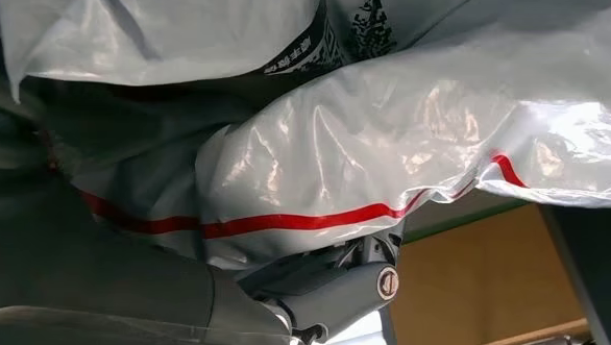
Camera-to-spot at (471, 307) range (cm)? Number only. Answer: 41.9
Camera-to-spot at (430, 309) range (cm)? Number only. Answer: 43.7
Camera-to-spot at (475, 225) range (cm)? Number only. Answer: 45.3
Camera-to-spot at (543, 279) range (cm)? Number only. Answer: 39.8
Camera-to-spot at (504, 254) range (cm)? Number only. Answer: 42.5
